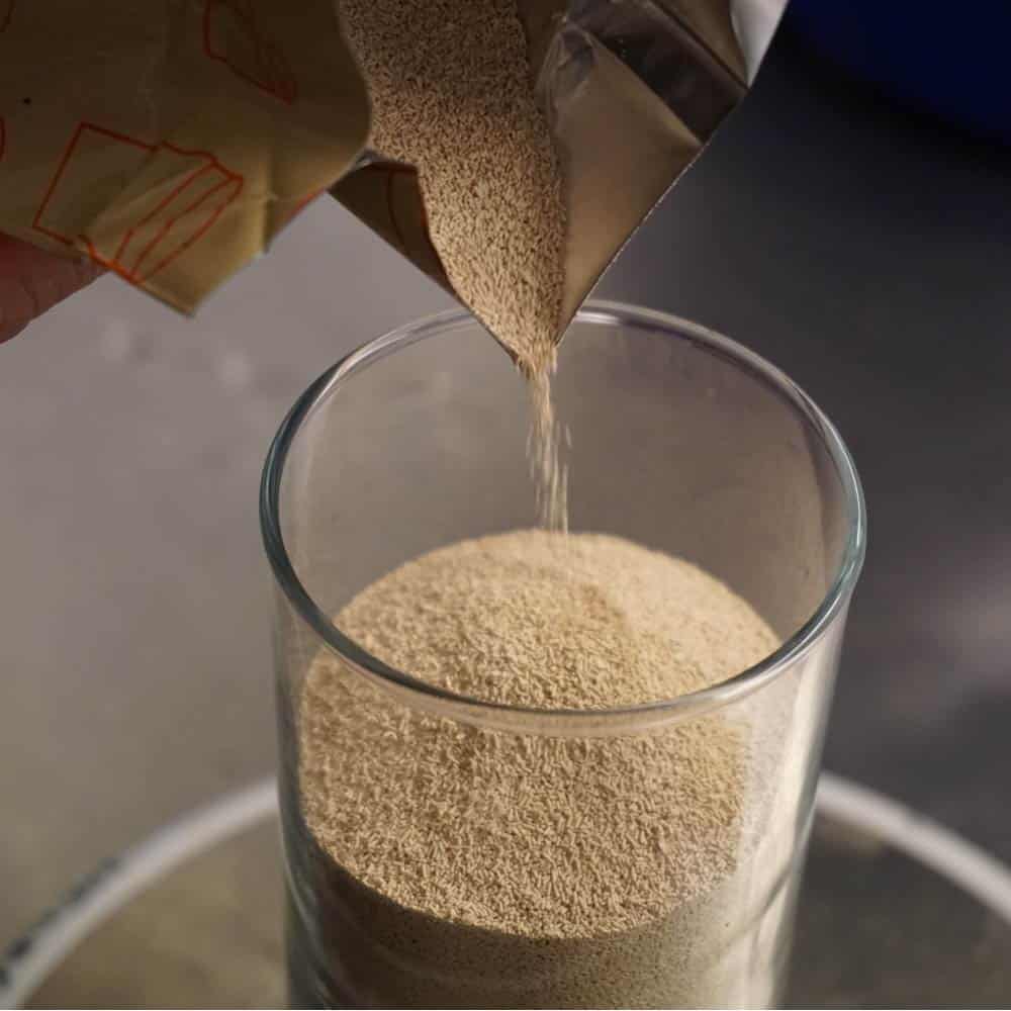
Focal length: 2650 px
Give me the direct distance from the glass jar at column 626, row 480 to the glass rim at column 533, row 714. In inches, please. Return JSON.
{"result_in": 2.7}
how long the glass rim is? In inches, please. Return JSON.
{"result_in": 2.6}
Before I do anything, I need to know how wide the glass jar is. In inches, please. Return JSON.
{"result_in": 2.6}
What is the depth value of the glass jar? In inches, please. Return JSON.
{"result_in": 13.3}
